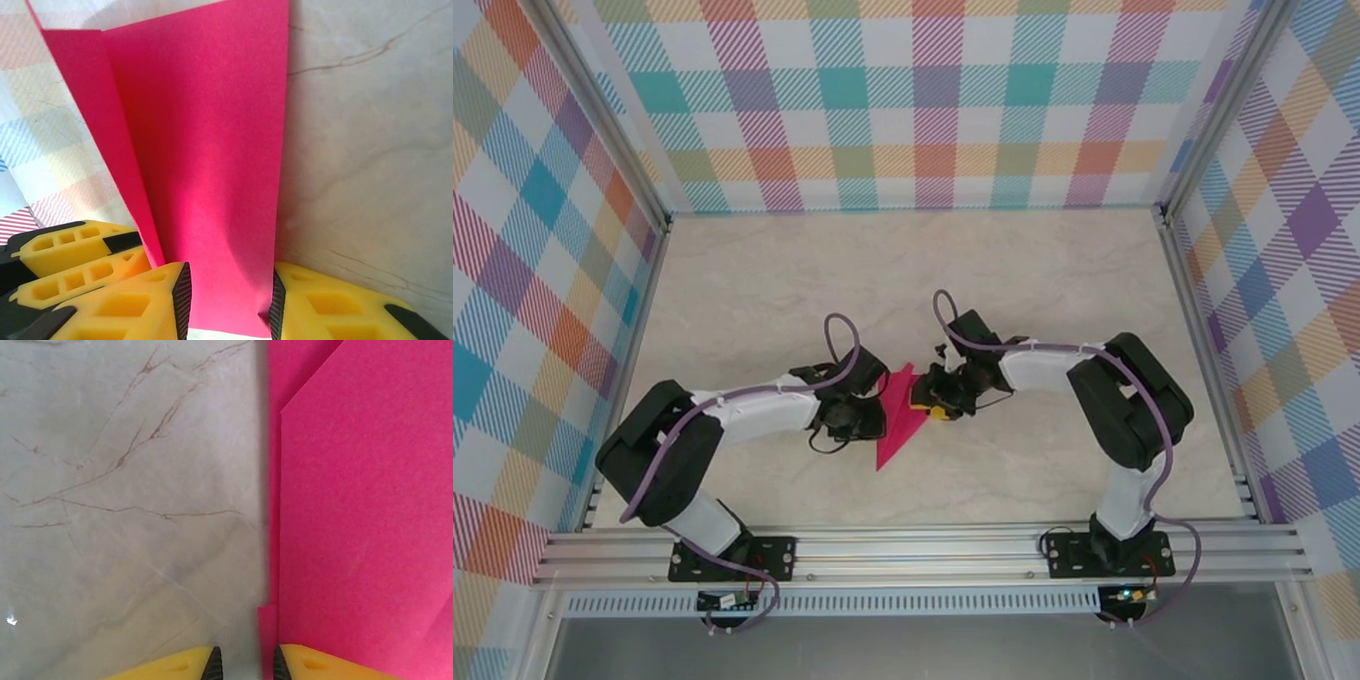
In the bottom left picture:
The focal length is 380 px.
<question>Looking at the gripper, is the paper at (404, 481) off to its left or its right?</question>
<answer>Looks like right.</answer>
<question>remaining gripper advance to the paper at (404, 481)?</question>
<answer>1.4cm ahead.</answer>
